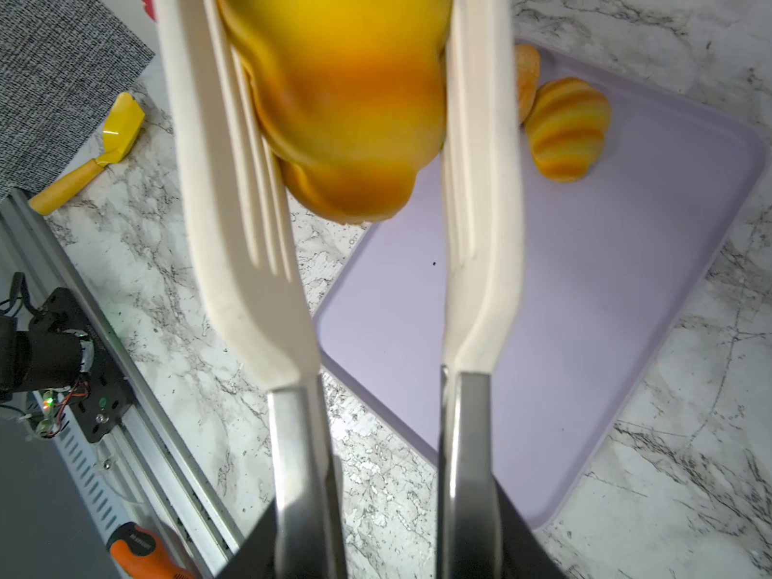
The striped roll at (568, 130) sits 29 centimeters from the gripper's fingertips.
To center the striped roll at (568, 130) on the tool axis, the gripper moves 15 centimeters to the right and 7 centimeters up.
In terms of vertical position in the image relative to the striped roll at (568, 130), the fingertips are further down.
